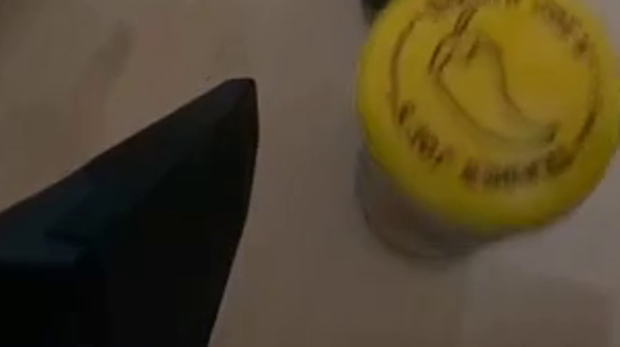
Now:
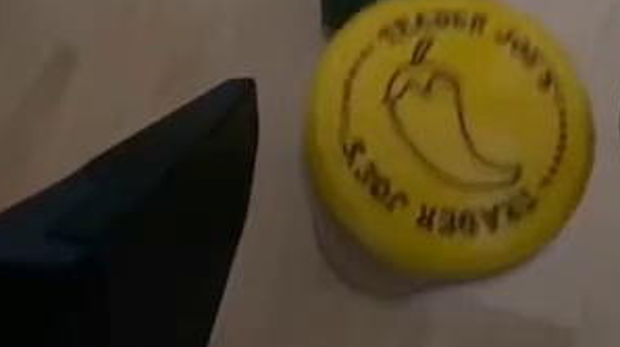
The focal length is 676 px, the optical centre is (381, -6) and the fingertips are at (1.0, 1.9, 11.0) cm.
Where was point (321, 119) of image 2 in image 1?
[371, 86]
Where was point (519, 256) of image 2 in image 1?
[557, 207]
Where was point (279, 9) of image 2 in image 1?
out of view
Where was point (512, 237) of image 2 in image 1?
[552, 190]
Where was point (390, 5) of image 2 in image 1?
out of view
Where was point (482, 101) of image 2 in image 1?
[521, 66]
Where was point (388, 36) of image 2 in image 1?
[432, 8]
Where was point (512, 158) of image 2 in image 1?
[550, 118]
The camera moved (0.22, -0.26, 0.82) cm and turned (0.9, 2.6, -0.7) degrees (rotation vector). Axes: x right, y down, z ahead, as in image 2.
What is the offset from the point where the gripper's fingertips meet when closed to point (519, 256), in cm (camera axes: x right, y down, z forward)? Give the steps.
In image 1: (557, 207)
Lens distortion: small
Corrected for the turn = (557, 207) rotated by (-0.9, -2.6, 0.7) degrees = (523, 218)
Disparity in y = 218 − 256 = -38 px
Pixels from centre = 218 − (-6) = 224 px
Depth = (focal length × move down − pixels from centre × move ahead) / disparity = (676 × (-0.26) − 224 × 0.82) / (-38) = (-175.76 − 183.68) / (-38) = -359.44 / (-38) = 9.5 cm
Right of the camera = (x − centre x) × depth / focal length = (519 − 381) × 9.5 / 676 = 1.9 cm
Down from the camera = (y − centre y) × depth / focal length = (256 − (-6)) × 9.5 / 676 = 3.7 cm
Offset = (right, down, depth) − fingertips = (1.9, 3.7, 9.5) − (1.0, 1.9, 11.0) = (0.9, 1.8, -1.5) cm
If I closed now, would that point be between the fingertips? maybe
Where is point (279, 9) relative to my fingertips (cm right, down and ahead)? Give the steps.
In image 1: out of view, so can't triangulate
Estimated depth ≈ 22.8 cm
Right of the camera = (x − centre x) × depth / focal length = (279 − 381) × 22.8 / 676 = -3.4 cm
Down from the camera = (y − centre y) × depth / focal length = (9 − (-6)) × 22.8 / 676 = 0.5 cm
Offset = (right, down, depth) − fingertips = (-3.4, 0.5, 22.8) − (1.0, 1.9, 11.0) = (-4.4, -1.4, 11.8) cm
If I closed now, would that point be between the fingertips? no
